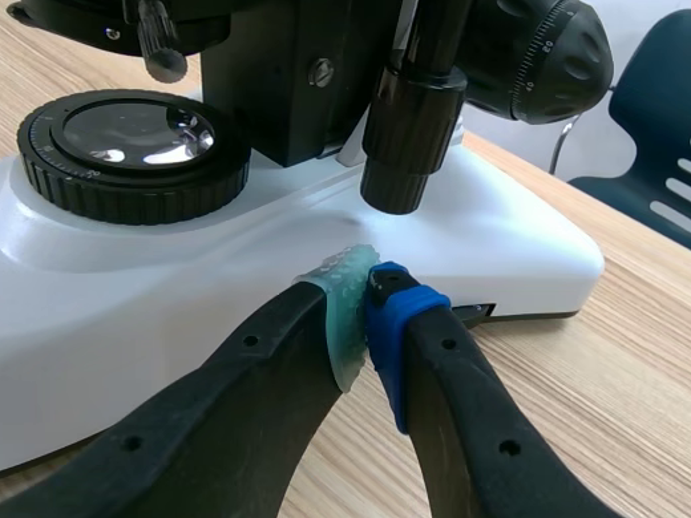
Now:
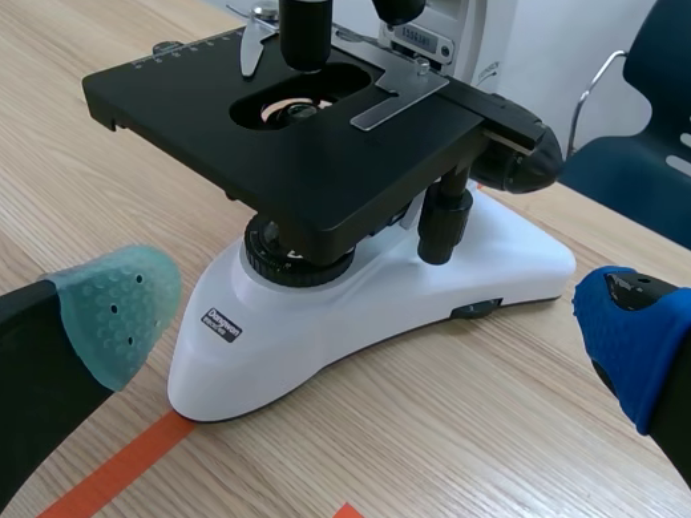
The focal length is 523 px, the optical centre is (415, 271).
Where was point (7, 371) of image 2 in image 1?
on the gripper
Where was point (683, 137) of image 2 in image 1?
[669, 182]
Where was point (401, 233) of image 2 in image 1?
[338, 170]
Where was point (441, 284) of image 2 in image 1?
[397, 260]
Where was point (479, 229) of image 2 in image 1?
[461, 190]
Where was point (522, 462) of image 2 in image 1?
out of view
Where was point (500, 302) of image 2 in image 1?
[490, 310]
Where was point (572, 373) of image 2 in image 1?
[600, 431]
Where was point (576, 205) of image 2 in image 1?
[583, 206]
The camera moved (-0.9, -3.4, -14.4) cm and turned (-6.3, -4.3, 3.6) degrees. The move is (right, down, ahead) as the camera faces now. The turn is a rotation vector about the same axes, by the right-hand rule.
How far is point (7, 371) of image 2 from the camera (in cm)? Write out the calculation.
Match in image 1: it moves with the camera, so can't triangulate
Estimated depth ≈ 7.6 cm
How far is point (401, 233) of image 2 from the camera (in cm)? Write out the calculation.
Match in image 1: (338, 170)
Lens distortion: small
With the camera's turn undone = (338, 170) rotated by (6.3, 4.3, -3.6) degrees = (368, 114)
Shift in y = 114 - 233 = -119 px
Pixels from centre = 114 - 271 = -157 px
Depth = (focal length · move down - pixels from centre · move ahead) / shift = (523 · (-3.4) - (-157) · (-14.4)) / (-119) = (-1778.2 - 2260.8) / (-119) = -4039 / (-119) = 33.9 cm
